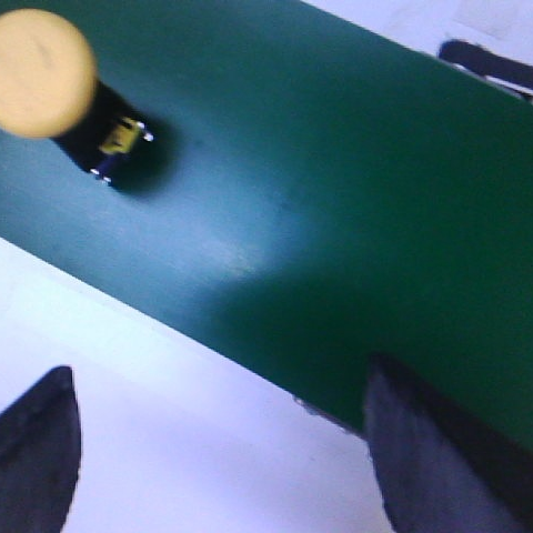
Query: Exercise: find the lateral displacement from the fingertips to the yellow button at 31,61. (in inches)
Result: 1.5 inches left
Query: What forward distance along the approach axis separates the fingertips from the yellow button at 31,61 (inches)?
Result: 0.6 inches
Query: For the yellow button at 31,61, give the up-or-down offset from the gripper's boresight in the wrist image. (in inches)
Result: 2.7 inches up
